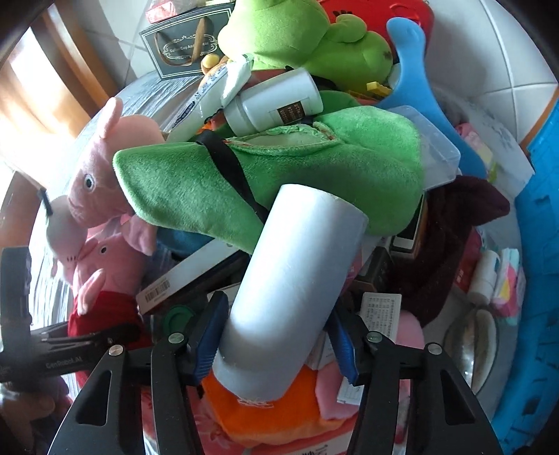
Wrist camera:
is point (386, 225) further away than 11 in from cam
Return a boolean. False
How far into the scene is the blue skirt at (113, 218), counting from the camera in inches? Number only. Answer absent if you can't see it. absent
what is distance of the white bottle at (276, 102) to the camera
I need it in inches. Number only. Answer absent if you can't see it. 5.7
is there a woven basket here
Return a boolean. False
